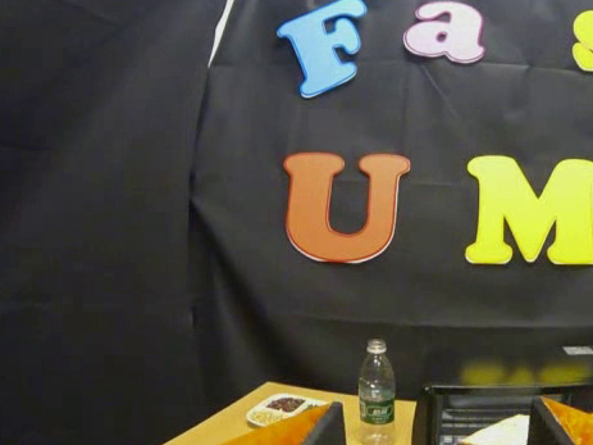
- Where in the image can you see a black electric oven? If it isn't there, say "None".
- (502, 391)
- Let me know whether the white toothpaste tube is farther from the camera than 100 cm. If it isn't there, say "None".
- None
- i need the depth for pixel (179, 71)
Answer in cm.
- About 97 cm
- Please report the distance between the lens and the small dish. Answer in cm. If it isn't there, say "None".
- About 67 cm
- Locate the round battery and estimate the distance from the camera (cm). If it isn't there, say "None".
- None
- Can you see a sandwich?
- No
